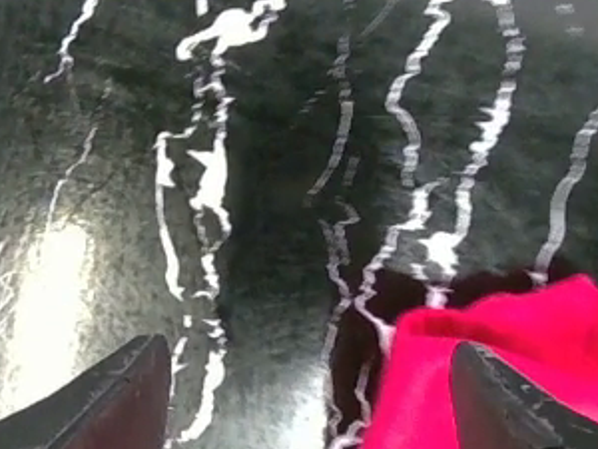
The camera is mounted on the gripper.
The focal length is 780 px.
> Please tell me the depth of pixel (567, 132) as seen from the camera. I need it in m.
~0.212 m
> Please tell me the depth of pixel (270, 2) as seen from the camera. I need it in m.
~0.205 m
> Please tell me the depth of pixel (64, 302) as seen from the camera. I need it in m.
~0.210 m
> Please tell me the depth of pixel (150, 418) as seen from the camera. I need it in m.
~0.134 m
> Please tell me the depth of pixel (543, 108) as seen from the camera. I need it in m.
~0.211 m
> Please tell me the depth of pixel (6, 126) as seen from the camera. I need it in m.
~0.205 m
